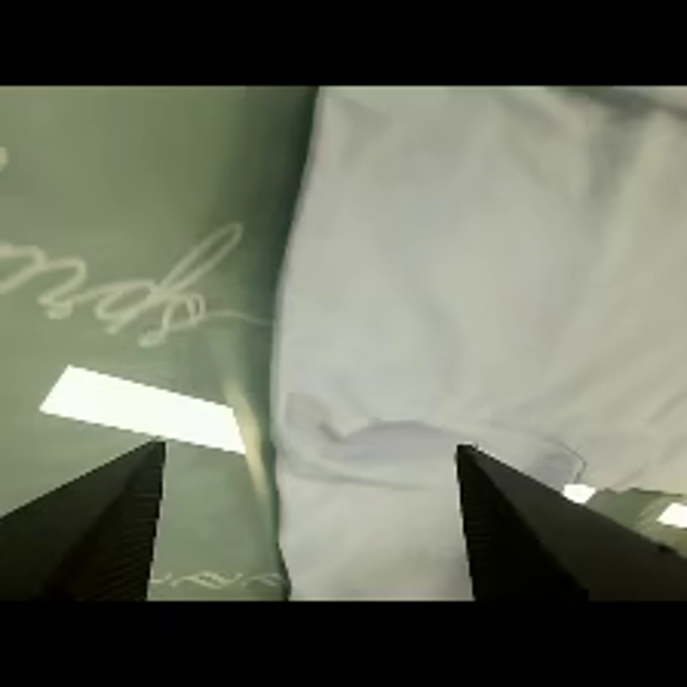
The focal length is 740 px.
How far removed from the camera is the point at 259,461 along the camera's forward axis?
27.2 centimetres

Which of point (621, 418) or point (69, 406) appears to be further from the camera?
point (621, 418)

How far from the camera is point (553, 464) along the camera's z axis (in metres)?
0.381

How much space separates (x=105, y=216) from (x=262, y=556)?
6.66 inches

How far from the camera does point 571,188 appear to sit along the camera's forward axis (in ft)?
0.889

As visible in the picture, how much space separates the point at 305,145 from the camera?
0.208 metres

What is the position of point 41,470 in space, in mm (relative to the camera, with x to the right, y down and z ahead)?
(-86, 35, 226)

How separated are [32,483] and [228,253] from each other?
0.308 ft

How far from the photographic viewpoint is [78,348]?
0.208 m

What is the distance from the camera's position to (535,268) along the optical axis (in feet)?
0.934

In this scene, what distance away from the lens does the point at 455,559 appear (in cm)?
38.8

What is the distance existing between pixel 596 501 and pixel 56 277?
0.352 metres

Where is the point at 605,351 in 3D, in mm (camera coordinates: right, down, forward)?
(133, -2, 343)

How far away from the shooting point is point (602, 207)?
0.284m

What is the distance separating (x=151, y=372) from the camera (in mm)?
225

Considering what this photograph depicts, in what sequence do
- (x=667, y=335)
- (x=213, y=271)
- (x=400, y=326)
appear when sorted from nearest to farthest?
1. (x=213, y=271)
2. (x=400, y=326)
3. (x=667, y=335)

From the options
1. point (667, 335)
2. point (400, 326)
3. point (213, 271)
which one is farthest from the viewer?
point (667, 335)

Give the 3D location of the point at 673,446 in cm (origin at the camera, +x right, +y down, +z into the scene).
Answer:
(21.3, 5.5, 44.4)

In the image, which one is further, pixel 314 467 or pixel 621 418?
pixel 621 418

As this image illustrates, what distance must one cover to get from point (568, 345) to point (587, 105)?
0.362 feet

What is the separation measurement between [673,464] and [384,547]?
0.222 m

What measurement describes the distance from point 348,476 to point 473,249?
0.105m

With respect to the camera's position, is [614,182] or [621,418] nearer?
[614,182]
